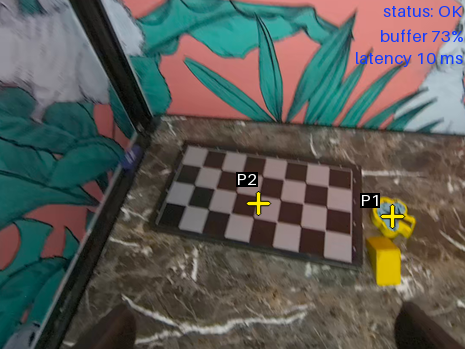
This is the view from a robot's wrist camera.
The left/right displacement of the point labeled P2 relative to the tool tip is 0.008 m to the left.
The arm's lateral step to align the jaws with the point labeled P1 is 0.178 m to the right.
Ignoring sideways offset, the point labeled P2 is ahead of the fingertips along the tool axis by 0.268 m.
